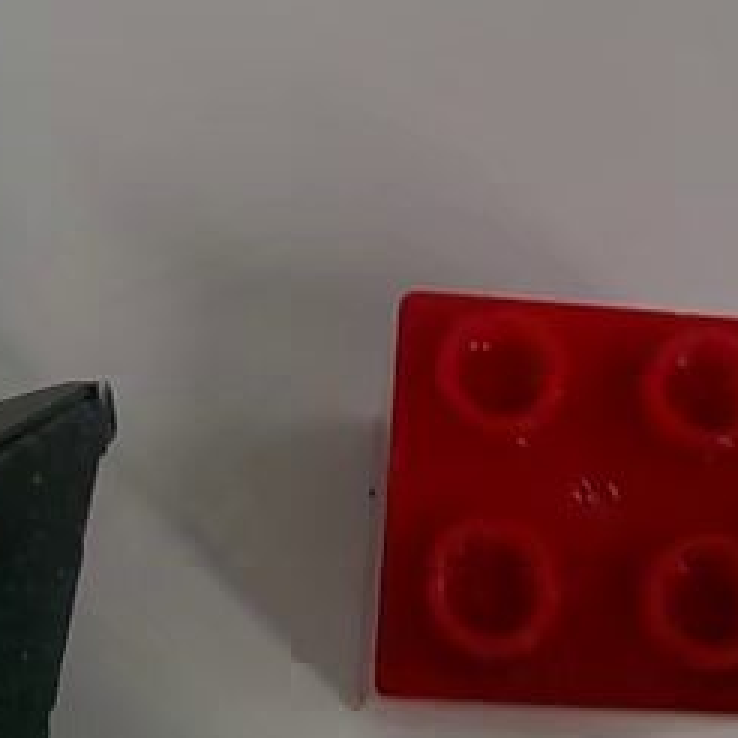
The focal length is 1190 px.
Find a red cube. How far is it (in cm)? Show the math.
Position in the image: (580, 505)
Endpoints: (584, 706), (604, 307)
Apparent size = sqrt((604 - 584)^2 + (706 - 307)^2) = 400 px
Physical size: about 3.3 cm
Depth = focal length * physical size / apparent size = 1190 * 3.3 / 400 = 9.8 cm
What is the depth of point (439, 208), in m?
0.142
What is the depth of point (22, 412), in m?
0.088
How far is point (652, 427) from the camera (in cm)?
9.9
